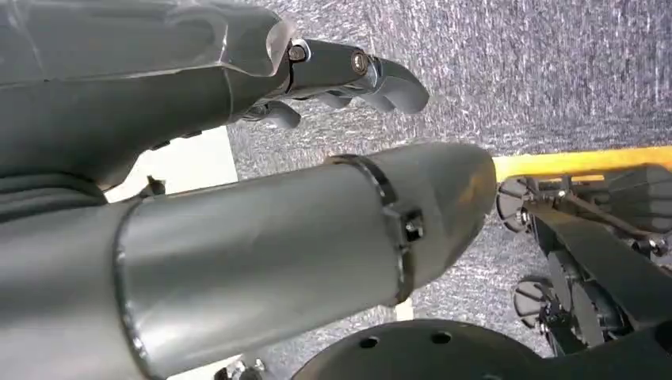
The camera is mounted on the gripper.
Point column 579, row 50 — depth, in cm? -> From the lens, point column 579, row 50 is about 46.2 cm away.
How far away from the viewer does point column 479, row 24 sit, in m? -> Point column 479, row 24 appears at a camera distance of 0.532 m.
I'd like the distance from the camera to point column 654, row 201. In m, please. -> From the lens, point column 654, row 201 is about 0.442 m away.
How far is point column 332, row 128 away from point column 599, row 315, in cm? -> The 3D distance between point column 332, row 128 and point column 599, row 315 comes to 61.6 cm.
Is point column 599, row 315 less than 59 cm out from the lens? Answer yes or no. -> Yes
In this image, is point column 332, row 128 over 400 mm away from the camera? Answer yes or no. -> Yes
